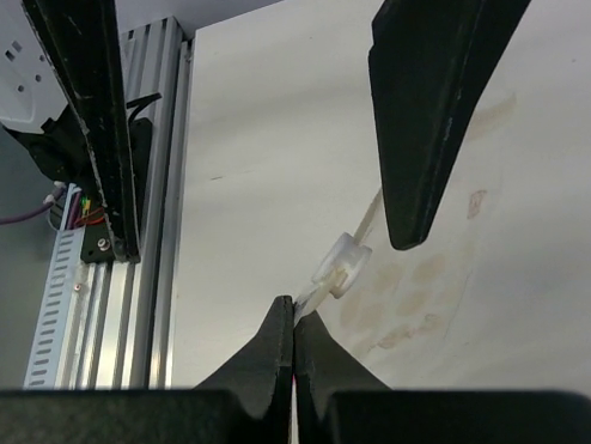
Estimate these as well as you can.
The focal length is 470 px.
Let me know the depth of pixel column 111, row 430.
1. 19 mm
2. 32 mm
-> 2. 32 mm
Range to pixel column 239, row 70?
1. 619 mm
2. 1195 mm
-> 1. 619 mm
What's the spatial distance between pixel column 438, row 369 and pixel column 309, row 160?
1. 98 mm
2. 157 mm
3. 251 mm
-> 3. 251 mm
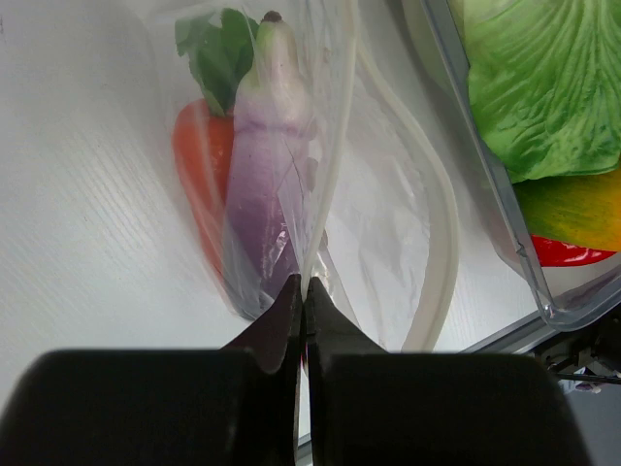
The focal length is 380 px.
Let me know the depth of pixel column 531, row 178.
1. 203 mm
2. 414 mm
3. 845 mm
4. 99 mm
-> 1. 203 mm
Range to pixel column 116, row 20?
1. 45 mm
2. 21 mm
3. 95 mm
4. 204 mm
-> 4. 204 mm
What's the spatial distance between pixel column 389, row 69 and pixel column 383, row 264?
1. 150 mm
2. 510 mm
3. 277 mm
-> 1. 150 mm
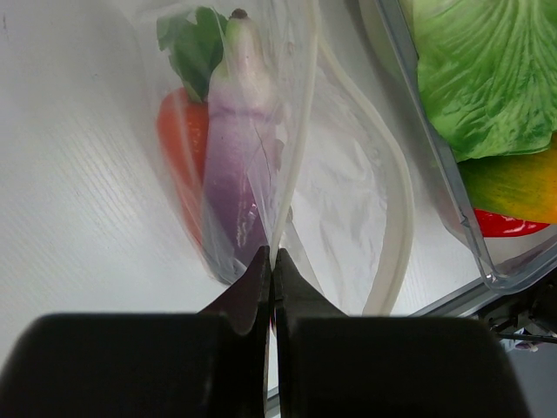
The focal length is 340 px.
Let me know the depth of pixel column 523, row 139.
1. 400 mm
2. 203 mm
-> 2. 203 mm
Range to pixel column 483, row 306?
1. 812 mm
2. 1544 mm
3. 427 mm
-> 3. 427 mm
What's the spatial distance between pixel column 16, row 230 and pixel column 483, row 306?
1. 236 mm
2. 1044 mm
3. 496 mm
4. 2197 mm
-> 3. 496 mm
